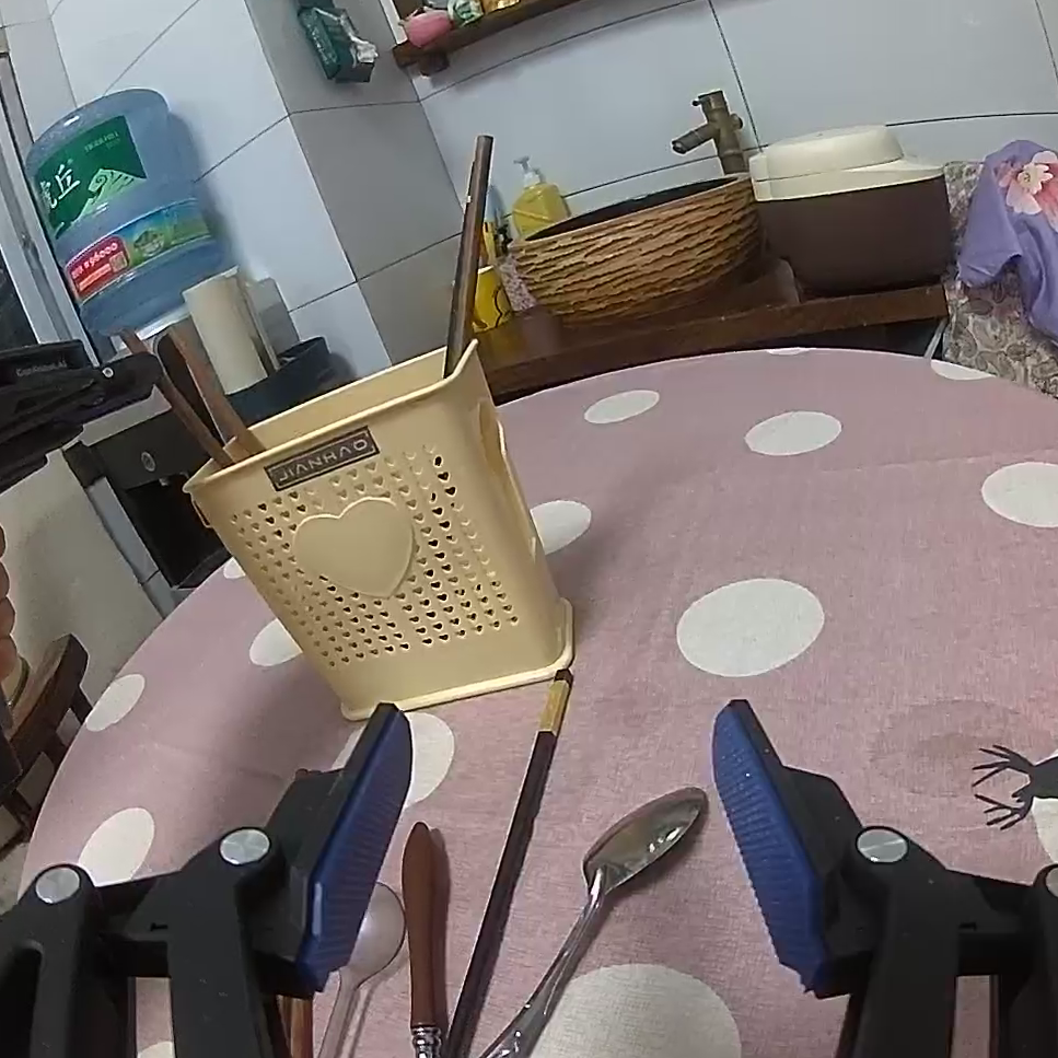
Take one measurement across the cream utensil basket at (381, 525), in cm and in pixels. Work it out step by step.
Actual size ≈ 16.8 cm
Opposite edges: (323, 396), (435, 703)
Size in pixels = √((435 - 323)² + (703 - 396)²) = 327 px
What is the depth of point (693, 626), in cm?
32.4
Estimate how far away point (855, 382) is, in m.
0.49
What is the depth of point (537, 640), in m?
0.32
